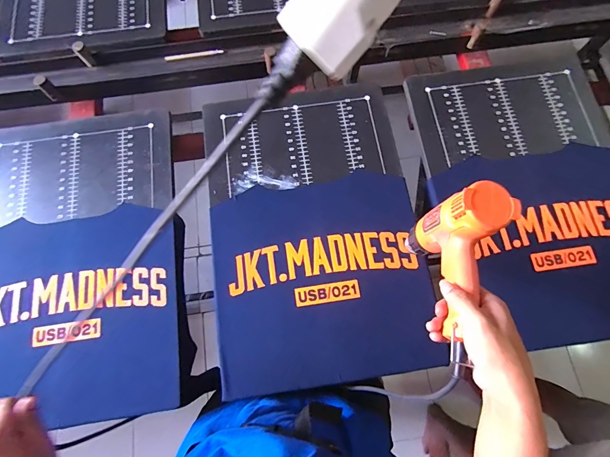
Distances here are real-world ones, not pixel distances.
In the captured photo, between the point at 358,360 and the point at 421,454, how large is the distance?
107.2cm

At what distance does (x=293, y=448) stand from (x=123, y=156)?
63.8 cm

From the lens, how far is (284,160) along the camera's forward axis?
668 mm

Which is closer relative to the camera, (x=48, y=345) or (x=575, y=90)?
(x=48, y=345)

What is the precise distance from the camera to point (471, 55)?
775 mm

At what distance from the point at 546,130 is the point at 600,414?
746mm

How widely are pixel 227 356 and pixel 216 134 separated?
46.4cm

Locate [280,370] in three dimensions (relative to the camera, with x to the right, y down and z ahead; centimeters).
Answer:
(-4.3, 25.5, 57.1)

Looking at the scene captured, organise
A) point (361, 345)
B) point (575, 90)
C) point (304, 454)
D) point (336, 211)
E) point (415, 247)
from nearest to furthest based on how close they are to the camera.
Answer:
1. point (304, 454)
2. point (415, 247)
3. point (361, 345)
4. point (336, 211)
5. point (575, 90)

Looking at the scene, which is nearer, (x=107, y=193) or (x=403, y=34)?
(x=107, y=193)

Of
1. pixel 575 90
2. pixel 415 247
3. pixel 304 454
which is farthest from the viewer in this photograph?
pixel 575 90

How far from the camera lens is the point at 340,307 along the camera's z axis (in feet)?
1.95

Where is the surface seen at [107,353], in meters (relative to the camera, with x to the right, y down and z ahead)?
(-0.362, 0.229, 0.582)

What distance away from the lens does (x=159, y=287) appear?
0.60m

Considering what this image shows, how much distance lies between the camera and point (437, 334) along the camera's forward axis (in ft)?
1.25

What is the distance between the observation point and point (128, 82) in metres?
0.74

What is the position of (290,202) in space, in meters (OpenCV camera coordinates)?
(-0.029, -0.053, 0.655)

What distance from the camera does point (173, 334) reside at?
0.57 m

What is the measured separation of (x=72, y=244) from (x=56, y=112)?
0.32m

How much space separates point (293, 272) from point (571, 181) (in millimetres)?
605

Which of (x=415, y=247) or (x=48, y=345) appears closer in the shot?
(x=415, y=247)

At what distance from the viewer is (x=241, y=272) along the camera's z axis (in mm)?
609

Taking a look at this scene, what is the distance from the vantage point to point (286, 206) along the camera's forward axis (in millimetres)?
655
